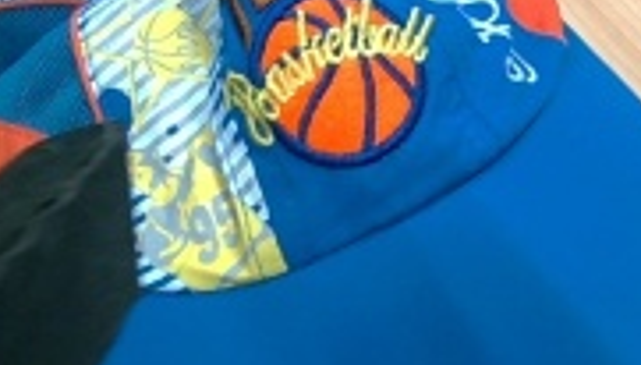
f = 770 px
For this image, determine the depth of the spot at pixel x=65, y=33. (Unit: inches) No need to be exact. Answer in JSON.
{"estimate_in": 7}
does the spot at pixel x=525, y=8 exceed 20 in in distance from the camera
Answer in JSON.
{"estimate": false}
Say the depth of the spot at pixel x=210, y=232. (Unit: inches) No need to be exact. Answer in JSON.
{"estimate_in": 6}
